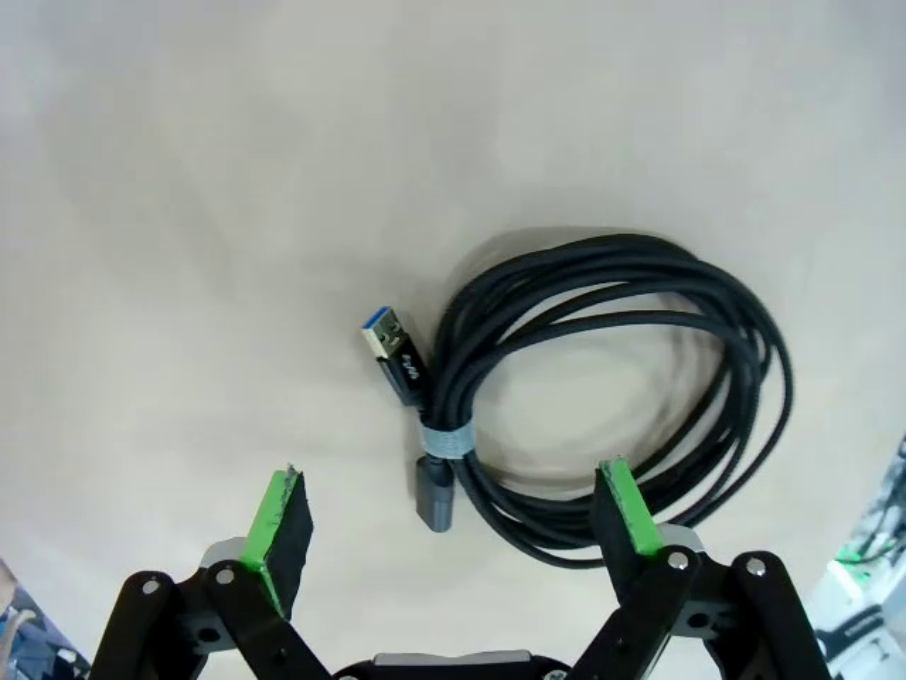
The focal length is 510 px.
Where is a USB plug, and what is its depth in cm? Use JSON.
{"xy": [395, 354], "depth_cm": 16.3}
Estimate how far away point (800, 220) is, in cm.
16.4
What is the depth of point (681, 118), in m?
0.144
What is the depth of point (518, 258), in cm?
15.4
